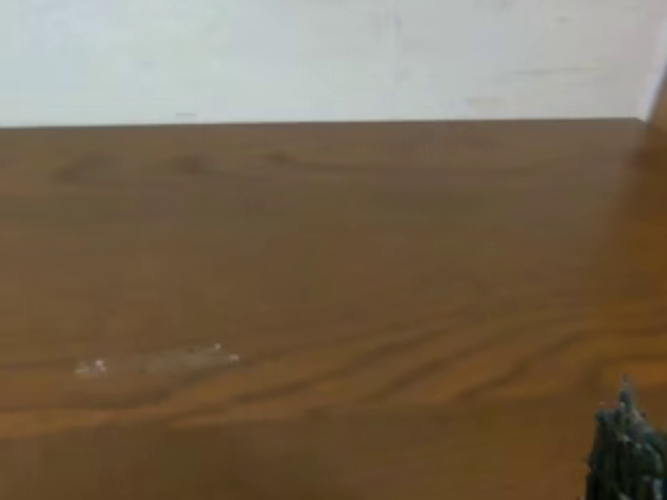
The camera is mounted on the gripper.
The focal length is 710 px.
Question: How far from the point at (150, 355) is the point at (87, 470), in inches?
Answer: 3.0

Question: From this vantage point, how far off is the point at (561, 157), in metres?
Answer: 0.643

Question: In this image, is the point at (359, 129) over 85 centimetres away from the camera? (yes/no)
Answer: no

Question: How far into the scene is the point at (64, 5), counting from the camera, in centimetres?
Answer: 52.1

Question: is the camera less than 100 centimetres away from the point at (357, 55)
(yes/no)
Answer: yes

